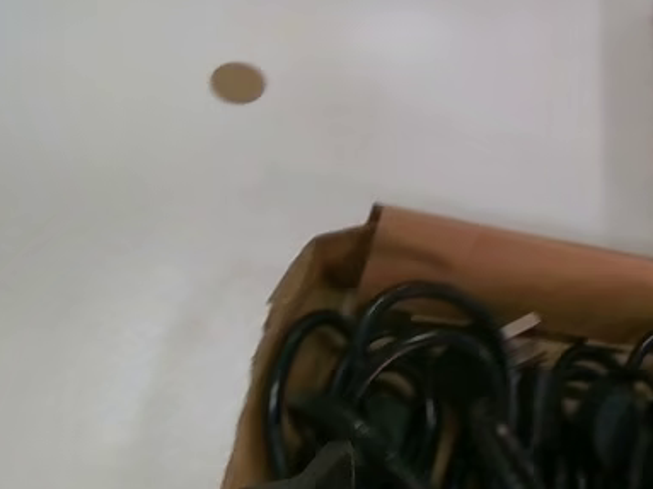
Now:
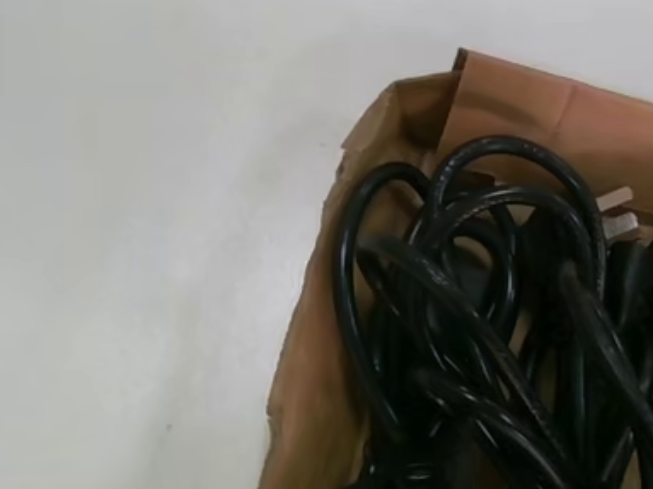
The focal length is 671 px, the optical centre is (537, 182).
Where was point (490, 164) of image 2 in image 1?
[407, 303]
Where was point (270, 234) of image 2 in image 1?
[198, 385]
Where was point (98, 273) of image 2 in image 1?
[21, 443]
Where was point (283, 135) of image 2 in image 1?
[209, 286]
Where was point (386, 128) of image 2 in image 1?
[308, 279]
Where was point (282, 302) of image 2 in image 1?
[211, 452]
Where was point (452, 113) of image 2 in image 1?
[370, 260]
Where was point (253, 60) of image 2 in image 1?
[177, 214]
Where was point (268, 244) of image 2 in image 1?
[196, 395]
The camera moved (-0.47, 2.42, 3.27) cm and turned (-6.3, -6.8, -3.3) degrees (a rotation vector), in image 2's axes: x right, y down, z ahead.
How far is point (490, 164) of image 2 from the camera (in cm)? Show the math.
Same point in image 1: (407, 303)
Lens distortion: small
Without the rotation = (407, 303) rotated by (6.3, 6.8, 3.3) degrees = (485, 221)
Shift in y = 221 - 164 = 57 px
Pixels from centre = 221 - 182 = 39 px
Depth = (focal length × move down - pixels from centre × move ahead) / shift = (671 × 2.42 - 39 × 3.27) / 57 = (1623.82 - 127.53) / 57 = 1496.29 / 57 = 26.3 cm
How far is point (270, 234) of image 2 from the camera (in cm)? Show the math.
Same point in image 1: (198, 385)
Lens distortion: small
Without the rotation = (198, 385) rotated by (6.3, 6.8, 3.3) degrees = (291, 283)
Shift in y = 283 - 234 = 49 px
Pixels from centre = 283 - 182 = 101 px
Depth = (focal length × move down - pixels from centre × move ahead) / shift = (671 × 2.42 - 101 × 3.27) / 49 = (1623.82 - 330.27) / 49 = 1293.55 / 49 = 26.4 cm
